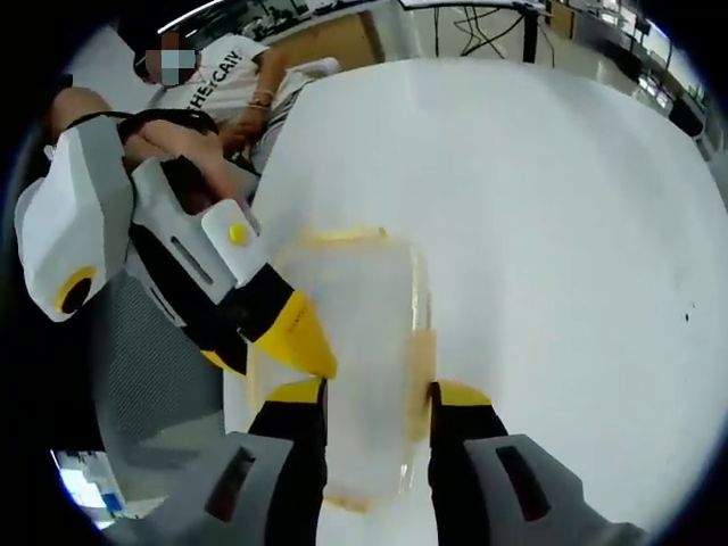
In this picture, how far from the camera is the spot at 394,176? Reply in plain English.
The depth is 241 mm.
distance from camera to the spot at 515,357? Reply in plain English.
I'd estimate 162 mm.
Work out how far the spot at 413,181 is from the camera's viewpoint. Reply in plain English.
Depth: 233 mm.
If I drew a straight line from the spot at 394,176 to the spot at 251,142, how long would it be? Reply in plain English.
I'd say 523 mm.
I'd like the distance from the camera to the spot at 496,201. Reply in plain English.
203 mm.
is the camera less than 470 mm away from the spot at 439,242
yes
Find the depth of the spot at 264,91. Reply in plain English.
Approximately 499 mm.
